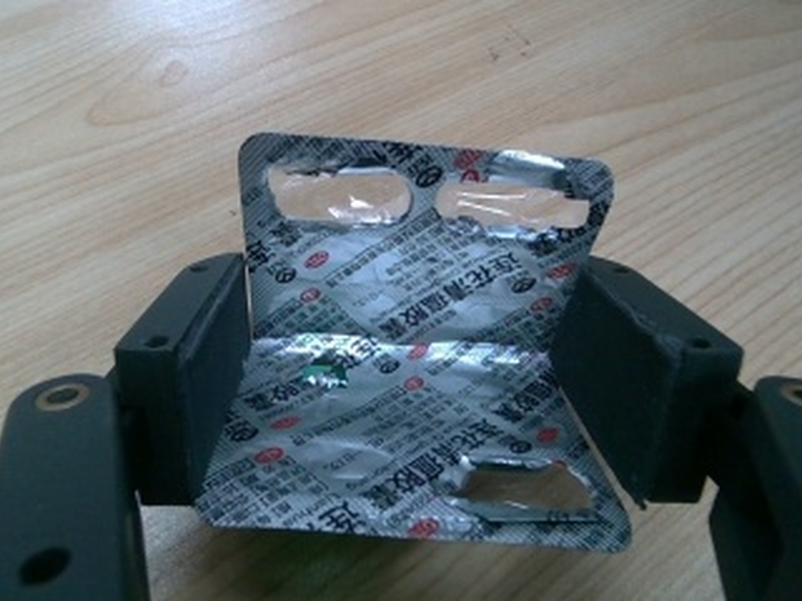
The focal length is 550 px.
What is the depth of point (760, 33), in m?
0.154
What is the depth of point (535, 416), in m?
0.081
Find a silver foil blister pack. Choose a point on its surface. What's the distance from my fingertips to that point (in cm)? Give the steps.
Where the fingertips would meet: pixel (416, 310), depth ≈ 11.2 cm
Silver foil blister pack: pixel (417, 244), depth ≈ 8.7 cm
Ahead = object depth - fingertip depth = 8.7 - 11.2 = -2.5 cm
Right of the fingertips ≈ -0.2 cm
Down from the fingertips ≈ -1.1 cm
Straight-line distance = √(ahead² + right² + down²) = √((-2.5)² + (-0.2)² + (-1.1)²) = 2.7 cm
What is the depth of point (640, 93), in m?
0.142
